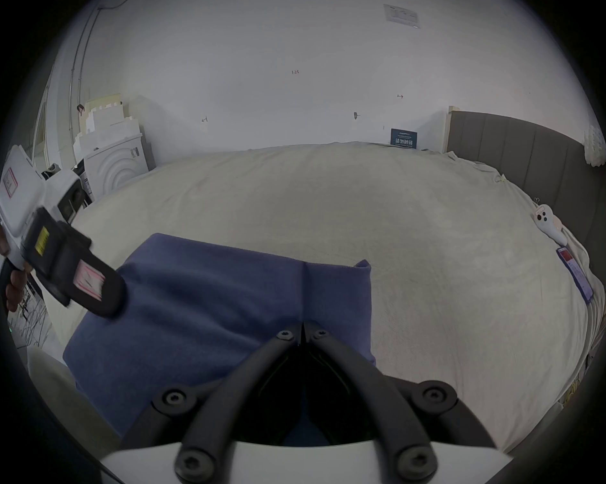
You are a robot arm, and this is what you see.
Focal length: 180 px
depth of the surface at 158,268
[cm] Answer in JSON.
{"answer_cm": 13.7}

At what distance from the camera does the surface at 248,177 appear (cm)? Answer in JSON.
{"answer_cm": 41.5}

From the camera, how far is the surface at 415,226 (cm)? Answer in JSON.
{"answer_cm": 21.9}

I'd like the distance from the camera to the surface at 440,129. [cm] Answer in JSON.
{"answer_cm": 79.9}

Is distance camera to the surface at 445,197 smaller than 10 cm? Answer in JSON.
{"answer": false}

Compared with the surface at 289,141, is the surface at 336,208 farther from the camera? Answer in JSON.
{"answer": false}

